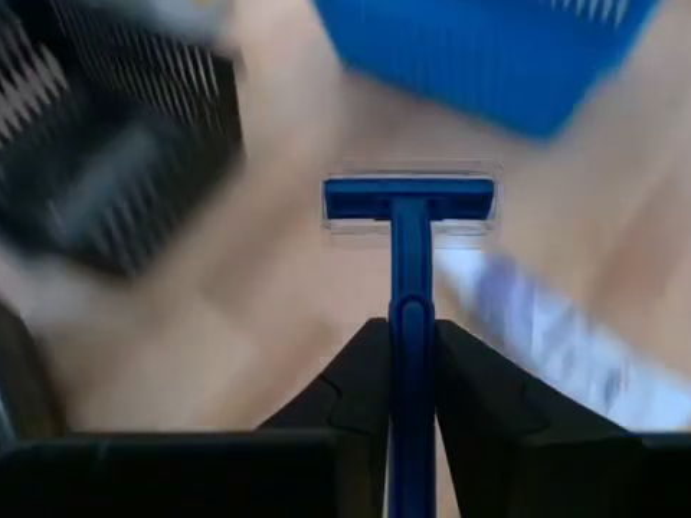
Looking at this photo, is the dark blue razor seen at 408,216 or pixel 580,173 farther from where the picture was taken? Reply in plain English.

Comparing pixel 580,173 and the dark blue razor seen at 408,216, the more distant object is pixel 580,173.

What's the distance to pixel 179,182 from the camera position? Reply in plain English.

The distance between the lens and pixel 179,182 is 19.6 cm.

is the camera less than 44 cm away from pixel 271,200
True or false?

True

